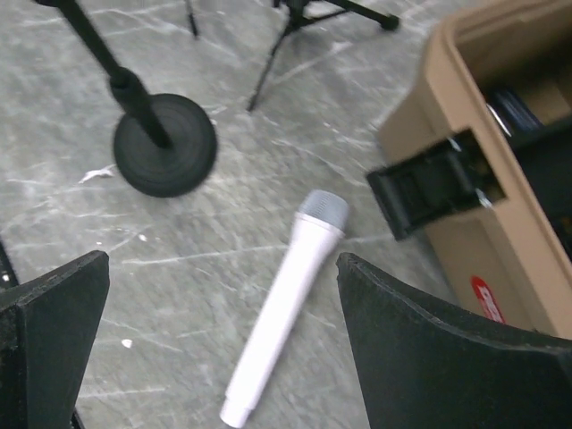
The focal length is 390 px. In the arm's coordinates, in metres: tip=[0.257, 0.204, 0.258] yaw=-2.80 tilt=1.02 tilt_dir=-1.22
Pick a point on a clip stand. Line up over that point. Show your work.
Clip stand: pixel (164, 138)
Going straight down, the gripper lands at: (236, 267)
Error right in the image ~ -0.068 m
Error up in the image ~ 0.124 m
Image right, in the arm's axes = (cos(yaw), sin(yaw)) = (cos(-2.80), sin(-2.80)) = (-0.942, -0.335)
Image up, in the arm's axes = (-sin(yaw), cos(yaw)) = (0.335, -0.942)
Move = error right * image right + error up * image up = -0.068 * (-0.942, -0.335) + 0.124 * (0.335, -0.942) = (0.106, -0.094) m
New position = tip + move = (0.257, 0.204) + (0.106, -0.094) = (0.363, 0.110) m
Length of the move = sqrt(0.106**2 + (-0.094)**2) = 0.142 m
Lined up already (within 0.02 m)? 0.142 >= 0.02, so no
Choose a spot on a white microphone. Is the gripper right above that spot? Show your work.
White microphone: pixel (322, 214)
Going straight down, the gripper lands at: (236, 267)
Error right in the image ~ 0.080 m
Error up in the image ~ 0.049 m
Image right, in the arm's axes = (cos(yaw), sin(yaw)) = (cos(-2.80), sin(-2.80)) = (-0.942, -0.335)
Image up, in the arm's axes = (-sin(yaw), cos(yaw)) = (0.335, -0.942)
Move = error right * image right + error up * image up = 0.080 * (-0.942, -0.335) + 0.049 * (0.335, -0.942) = (-0.059, -0.073) m
New position = tip + move = (0.257, 0.204) + (-0.059, -0.073) = (0.198, 0.131) m
Length of the move = sqrt((-0.059)**2 + (-0.073)**2) = 0.094 m
Lined up (within 0.02 m)? 0.094 >= 0.02, so no
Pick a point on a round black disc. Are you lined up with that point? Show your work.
Round black disc: pixel (164, 172)
Going straight down, the gripper lands at: (236, 267)
Error right in the image ~ -0.074 m
Error up in the image ~ 0.097 m
Image right, in the arm's axes = (cos(yaw), sin(yaw)) = (cos(-2.80), sin(-2.80)) = (-0.942, -0.335)
Image up, in the arm's axes = (-sin(yaw), cos(yaw)) = (0.335, -0.942)
Move = error right * image right + error up * image up = -0.074 * (-0.942, -0.335) + 0.097 * (0.335, -0.942) = (0.102, -0.067) m
New position = tip + move = (0.257, 0.204) + (0.102, -0.067) = (0.359, 0.137) m
Length of the move = sqrt(0.102**2 + (-0.067)**2) = 0.122 m
Lined up (within 0.02 m)? 0.122 >= 0.02, so no
